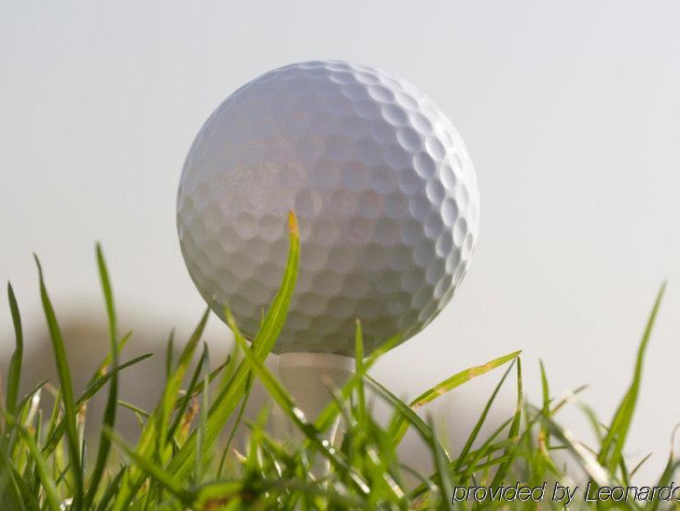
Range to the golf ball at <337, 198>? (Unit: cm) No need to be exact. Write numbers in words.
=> twenty centimetres
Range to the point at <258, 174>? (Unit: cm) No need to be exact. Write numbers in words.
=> twenty centimetres
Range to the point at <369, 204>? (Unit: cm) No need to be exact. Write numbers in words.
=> twenty-one centimetres
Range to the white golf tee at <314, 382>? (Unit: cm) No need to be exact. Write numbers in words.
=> twenty-one centimetres
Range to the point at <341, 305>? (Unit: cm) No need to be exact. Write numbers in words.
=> twenty-one centimetres
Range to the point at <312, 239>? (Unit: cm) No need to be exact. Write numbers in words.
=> twenty centimetres
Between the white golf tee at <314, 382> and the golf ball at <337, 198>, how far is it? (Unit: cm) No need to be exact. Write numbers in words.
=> three centimetres
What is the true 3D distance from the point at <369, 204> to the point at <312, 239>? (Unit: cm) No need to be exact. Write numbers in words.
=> one centimetre
